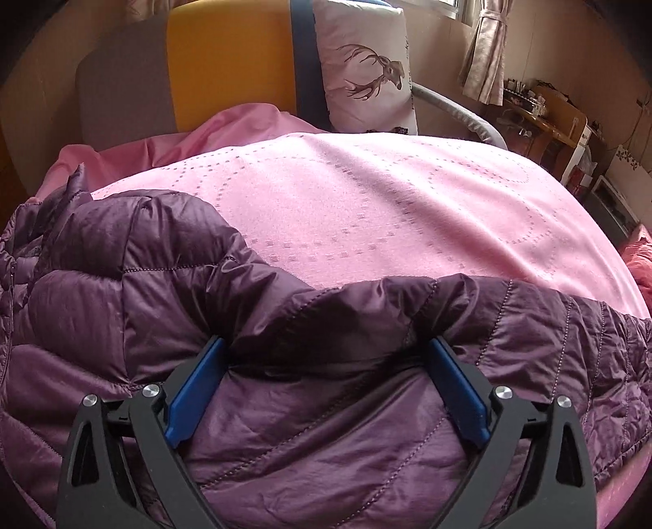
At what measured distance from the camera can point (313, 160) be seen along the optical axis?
0.609 feet

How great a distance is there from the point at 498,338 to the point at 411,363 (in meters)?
0.045

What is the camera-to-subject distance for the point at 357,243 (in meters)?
0.141

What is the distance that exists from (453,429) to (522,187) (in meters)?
0.259

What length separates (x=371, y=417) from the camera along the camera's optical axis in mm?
85

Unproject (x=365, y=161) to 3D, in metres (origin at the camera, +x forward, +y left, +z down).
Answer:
(0.182, -0.032, -0.088)

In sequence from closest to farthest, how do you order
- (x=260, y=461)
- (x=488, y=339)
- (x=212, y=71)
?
(x=260, y=461) → (x=488, y=339) → (x=212, y=71)

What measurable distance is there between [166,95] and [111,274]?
2.455 ft

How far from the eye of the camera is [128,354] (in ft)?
0.276

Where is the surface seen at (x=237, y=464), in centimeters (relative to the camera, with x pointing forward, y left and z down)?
(6.8, 3.2, 7.1)

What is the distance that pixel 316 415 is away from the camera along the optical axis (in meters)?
0.085

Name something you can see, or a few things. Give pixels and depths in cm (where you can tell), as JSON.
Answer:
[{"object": "white deer pillow", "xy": [367, 69], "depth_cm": 51.4}, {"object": "orange-red blanket", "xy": [640, 261]}, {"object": "wooden desk", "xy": [554, 118]}, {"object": "pink bedspread", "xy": [387, 212], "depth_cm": 15.6}]

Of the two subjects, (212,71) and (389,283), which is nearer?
(389,283)

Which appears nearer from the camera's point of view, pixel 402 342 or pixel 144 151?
pixel 402 342

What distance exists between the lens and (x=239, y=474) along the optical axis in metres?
0.065

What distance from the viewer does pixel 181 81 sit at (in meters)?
0.477

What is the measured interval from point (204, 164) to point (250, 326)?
172 mm

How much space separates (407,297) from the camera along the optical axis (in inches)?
3.85
